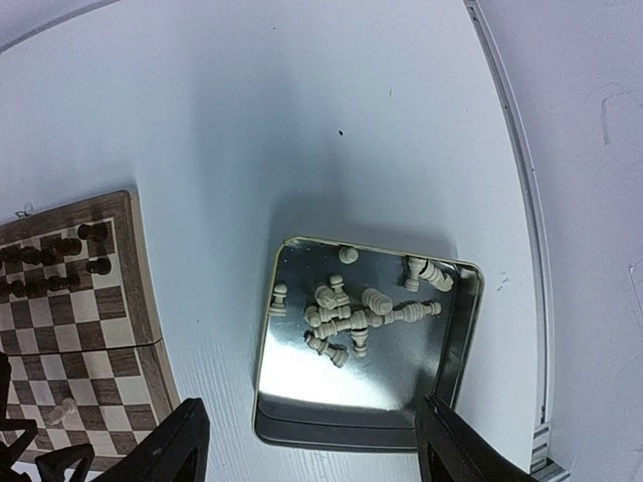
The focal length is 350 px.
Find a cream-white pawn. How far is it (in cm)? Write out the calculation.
Pixel: (338, 355)
Edge pixels: (306, 334), (346, 361)
Apparent span = √((346 − 306)² + (361 − 334)²) = 48 px
Real span ≈ 4.5 cm
Depth = focal length × real span / apparent span = 350 × 4.5 / 48 = 32.8 cm
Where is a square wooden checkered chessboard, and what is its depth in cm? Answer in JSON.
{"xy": [85, 343], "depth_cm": 27.5}
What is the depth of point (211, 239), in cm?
31.3
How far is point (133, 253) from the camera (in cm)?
28.3
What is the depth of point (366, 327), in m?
0.31
